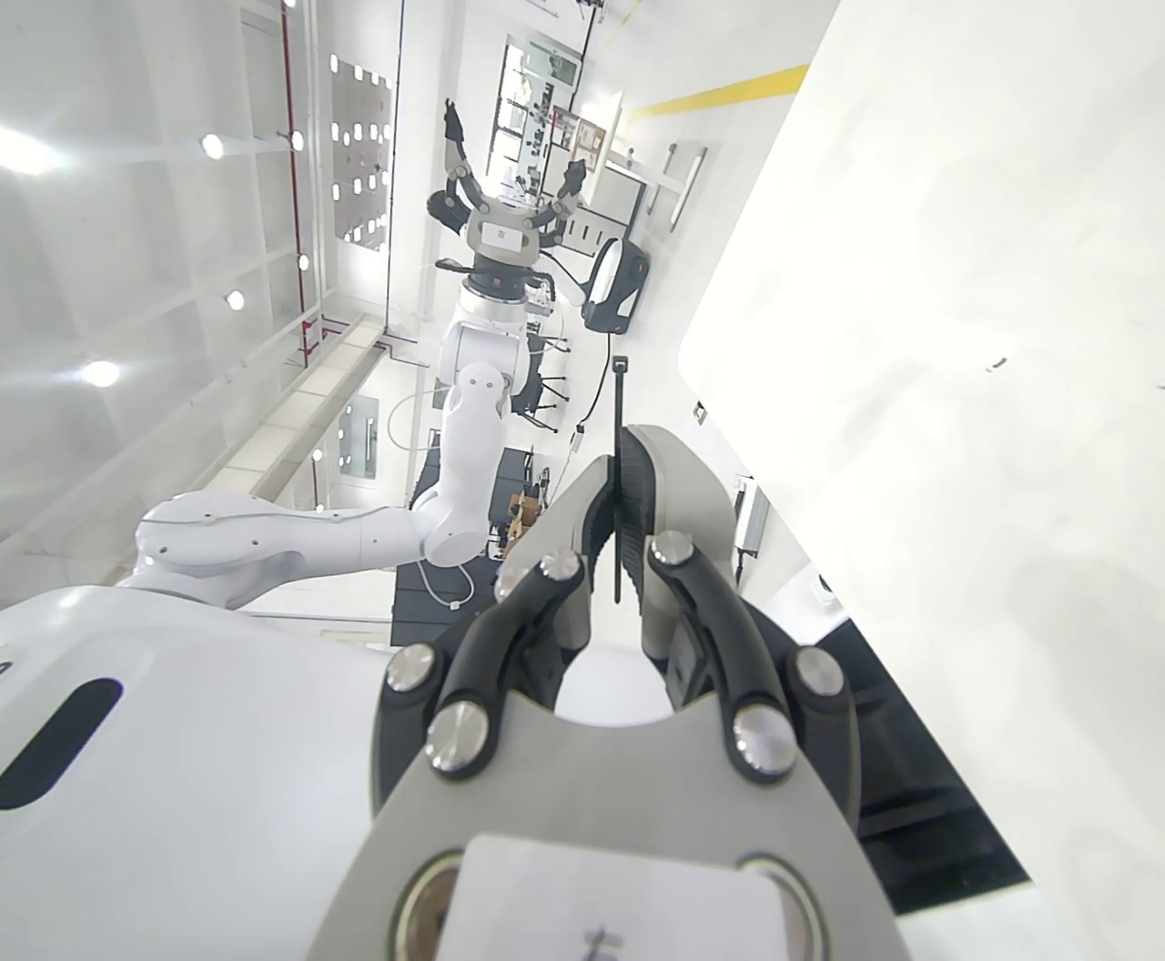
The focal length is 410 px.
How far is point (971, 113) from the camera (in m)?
0.321
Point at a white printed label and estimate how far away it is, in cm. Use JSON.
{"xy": [523, 899], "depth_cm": 4.3}
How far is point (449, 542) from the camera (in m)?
0.622
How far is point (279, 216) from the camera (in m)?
5.825
